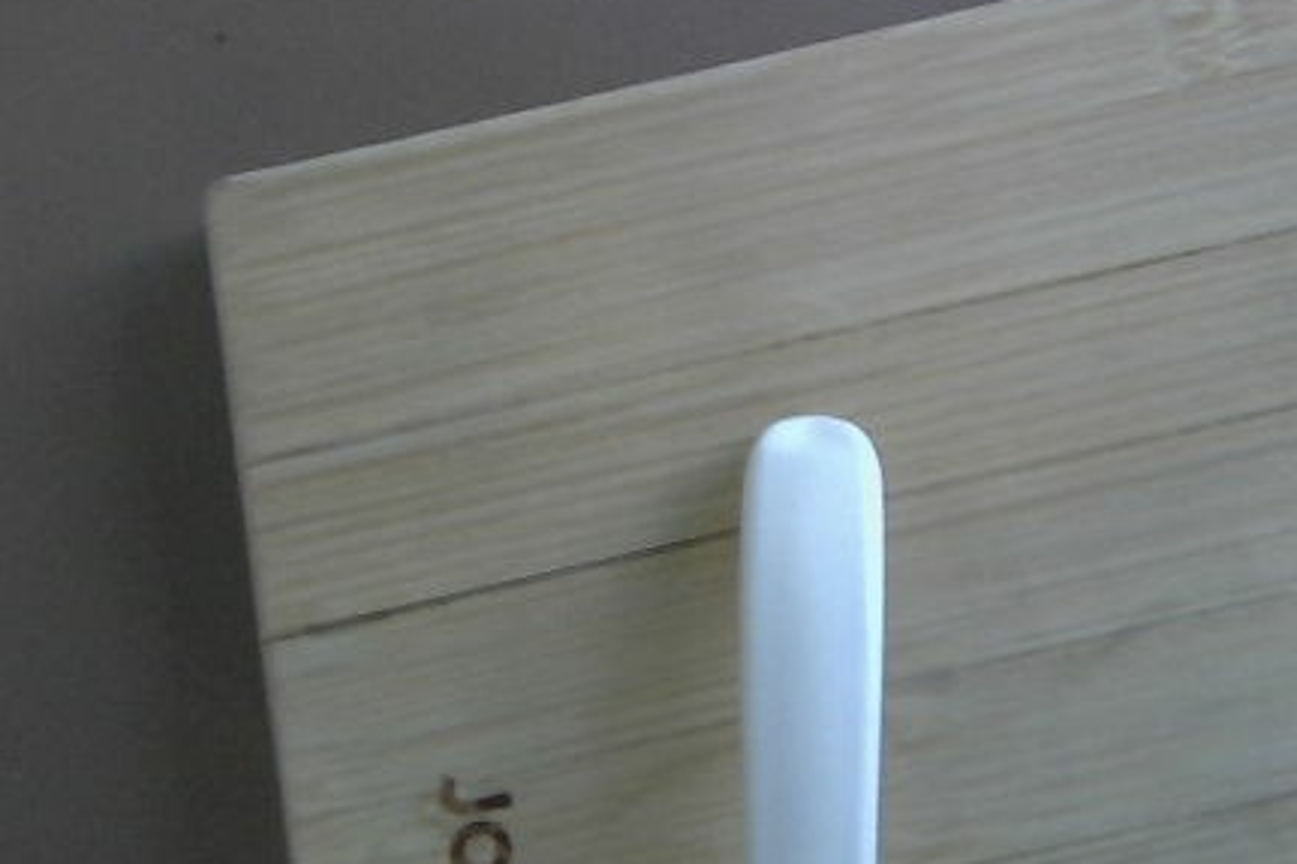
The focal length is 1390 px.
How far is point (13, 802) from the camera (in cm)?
19.1
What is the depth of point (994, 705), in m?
0.174
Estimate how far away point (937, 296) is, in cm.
18.7
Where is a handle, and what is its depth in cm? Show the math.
Pixel: (811, 696)
Opposite edges: (744, 690), (883, 690)
Size in pixels = 883 - 744 = 139 px
Actual size ≈ 1.6 cm
Depth = focal length × actual size / size in pixels = 1390 × 1.6 / 139 = 16.0 cm
